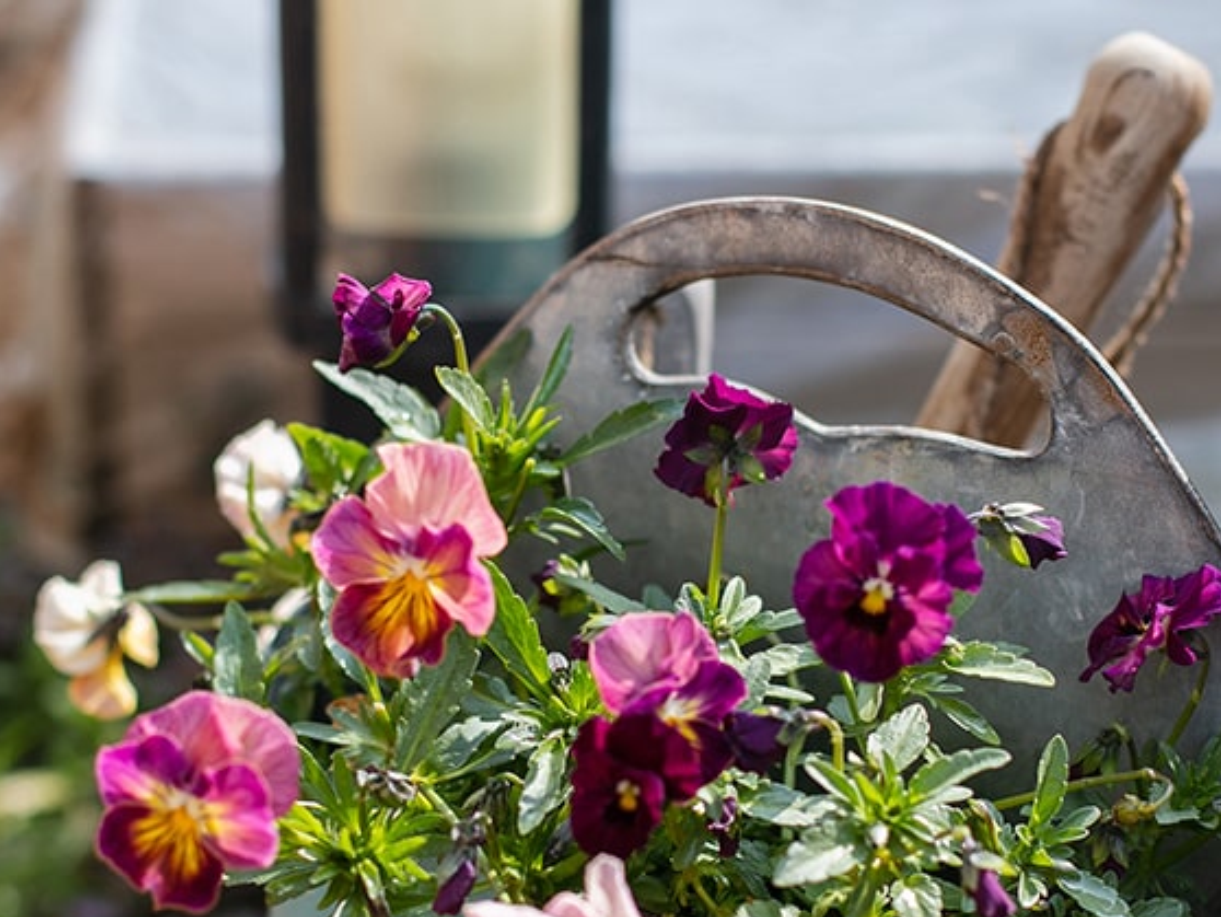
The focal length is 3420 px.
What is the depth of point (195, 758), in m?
0.67
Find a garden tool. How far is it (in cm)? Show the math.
Location: (1084, 222)
Edge pixels: (974, 436), (1176, 51)
Span in the image = √((1176 - 974)² + (436 - 51)²) = 435 px
Physical span ≈ 10.5 cm
Distance from the camera = focal length · physical span / span in the image = 3420 · 10.5 / 435 = 82.6 cm
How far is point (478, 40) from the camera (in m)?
0.97
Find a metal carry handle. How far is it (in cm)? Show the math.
Location: (806, 254)
Edge pixels: (552, 276), (1095, 351)
Span in the image = √((1095 - 552)² + (351 - 276)²) = 548 px
Physical span ≈ 12.0 cm
Distance from the camera = focal length · physical span / span in the image = 3420 · 12.0 / 548 = 74.9 cm
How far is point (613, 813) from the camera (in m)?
0.67
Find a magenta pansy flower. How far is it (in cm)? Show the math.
Location: (410, 559)
Edge pixels: (379, 672), (443, 445)
Span in the image = √((443 - 379)² + (672 - 445)²) = 236 px
Physical span ≈ 4.7 cm
Distance from the camera = focal length · physical span / span in the image = 3420 · 4.7 / 236 = 68.1 cm
